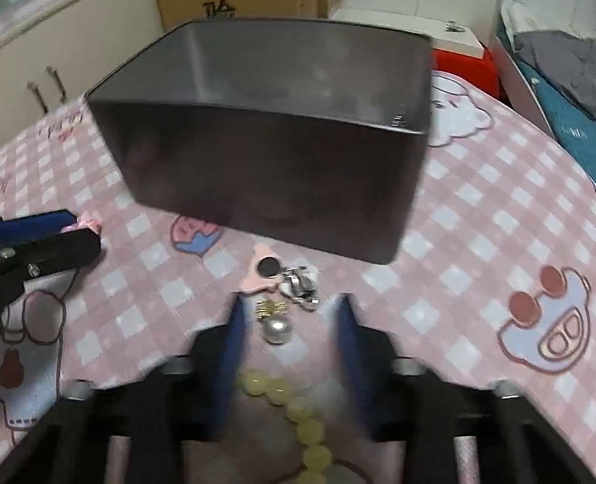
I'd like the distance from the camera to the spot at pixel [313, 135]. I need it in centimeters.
Around 9.9 cm
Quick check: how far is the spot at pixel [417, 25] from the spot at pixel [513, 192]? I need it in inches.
Around 54.0 in
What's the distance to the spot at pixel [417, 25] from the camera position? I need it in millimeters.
Around 1149 mm
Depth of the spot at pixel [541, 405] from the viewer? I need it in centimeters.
Around 9.9 cm
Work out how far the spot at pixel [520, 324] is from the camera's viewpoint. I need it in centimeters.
Around 12.0 cm
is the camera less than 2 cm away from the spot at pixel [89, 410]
No
